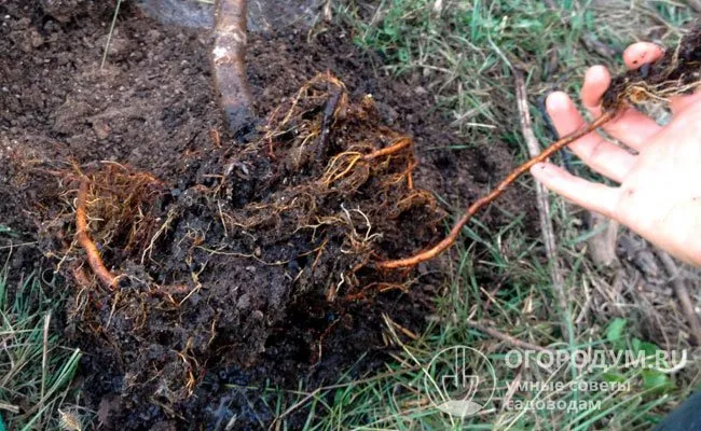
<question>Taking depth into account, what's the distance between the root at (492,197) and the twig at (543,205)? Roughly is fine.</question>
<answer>10 cm</answer>
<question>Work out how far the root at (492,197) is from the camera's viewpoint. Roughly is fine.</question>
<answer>70 cm</answer>
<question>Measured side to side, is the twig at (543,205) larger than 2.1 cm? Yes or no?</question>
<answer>No</answer>
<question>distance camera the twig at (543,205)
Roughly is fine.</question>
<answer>79 cm</answer>
